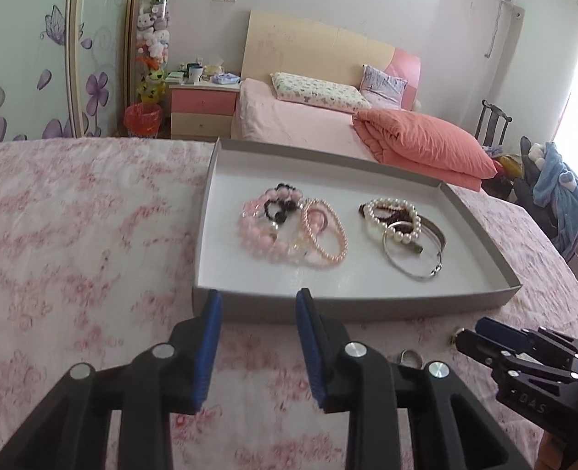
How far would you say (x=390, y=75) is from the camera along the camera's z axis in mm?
1957

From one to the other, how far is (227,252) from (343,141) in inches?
48.90

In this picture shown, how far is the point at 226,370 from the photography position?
150 millimetres

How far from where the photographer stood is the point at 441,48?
189.6 cm

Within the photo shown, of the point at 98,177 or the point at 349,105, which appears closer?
the point at 98,177

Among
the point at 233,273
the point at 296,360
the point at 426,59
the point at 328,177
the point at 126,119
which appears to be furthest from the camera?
the point at 426,59

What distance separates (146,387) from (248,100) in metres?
1.68

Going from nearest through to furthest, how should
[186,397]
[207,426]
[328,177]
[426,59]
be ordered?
[186,397]
[207,426]
[328,177]
[426,59]

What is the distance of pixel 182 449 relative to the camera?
0.354 feet

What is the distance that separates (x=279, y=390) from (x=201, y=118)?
6.198 ft

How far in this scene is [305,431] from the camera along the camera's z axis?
132mm

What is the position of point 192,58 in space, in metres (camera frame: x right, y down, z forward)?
(-0.685, -1.309, 1.702)

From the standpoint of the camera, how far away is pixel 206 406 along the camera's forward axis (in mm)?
130

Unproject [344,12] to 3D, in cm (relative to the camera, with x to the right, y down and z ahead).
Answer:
(47.8, -168.8, 164.1)

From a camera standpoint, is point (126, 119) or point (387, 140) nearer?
point (387, 140)

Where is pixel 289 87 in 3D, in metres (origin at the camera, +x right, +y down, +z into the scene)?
(0.020, -0.906, 1.582)

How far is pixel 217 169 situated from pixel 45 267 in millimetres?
204

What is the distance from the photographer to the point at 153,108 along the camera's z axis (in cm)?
163.1

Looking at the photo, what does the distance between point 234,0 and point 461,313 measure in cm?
219.4

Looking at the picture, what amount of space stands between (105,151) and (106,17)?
5.277 ft

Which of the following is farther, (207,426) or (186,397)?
(207,426)

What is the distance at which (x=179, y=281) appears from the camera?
188mm

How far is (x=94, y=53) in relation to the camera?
1.05 meters
